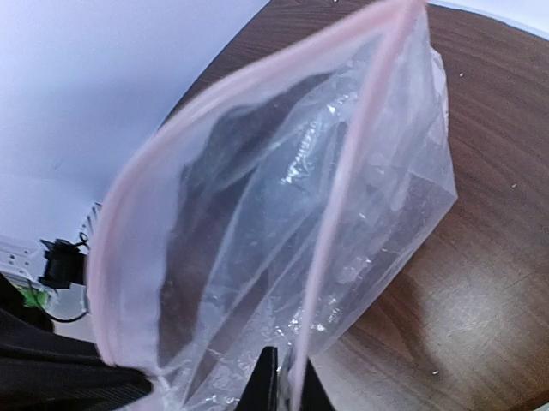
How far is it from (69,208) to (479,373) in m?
0.806

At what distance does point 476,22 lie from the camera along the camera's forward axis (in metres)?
0.290

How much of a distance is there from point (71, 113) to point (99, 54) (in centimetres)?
13.8

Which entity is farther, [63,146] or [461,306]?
[63,146]

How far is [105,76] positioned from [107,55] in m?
0.047

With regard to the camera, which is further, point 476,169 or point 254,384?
point 476,169

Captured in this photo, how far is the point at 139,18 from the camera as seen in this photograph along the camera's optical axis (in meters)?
0.474

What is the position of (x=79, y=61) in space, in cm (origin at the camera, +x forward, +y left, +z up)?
(44.3, 40.3, 28.9)

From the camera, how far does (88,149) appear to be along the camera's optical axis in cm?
55.4

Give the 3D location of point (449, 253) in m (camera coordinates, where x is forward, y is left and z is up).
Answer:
(0.235, -0.157, -0.046)

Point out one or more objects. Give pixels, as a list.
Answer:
- bag (284, 187)

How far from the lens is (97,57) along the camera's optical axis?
0.464 metres

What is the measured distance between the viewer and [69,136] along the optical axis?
51.0 centimetres

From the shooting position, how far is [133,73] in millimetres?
534

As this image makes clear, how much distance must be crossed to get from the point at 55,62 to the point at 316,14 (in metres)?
0.521

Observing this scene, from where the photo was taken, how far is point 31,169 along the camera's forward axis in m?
0.475

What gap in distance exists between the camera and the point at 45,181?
512 mm

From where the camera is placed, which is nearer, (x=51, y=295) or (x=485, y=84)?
(x=485, y=84)
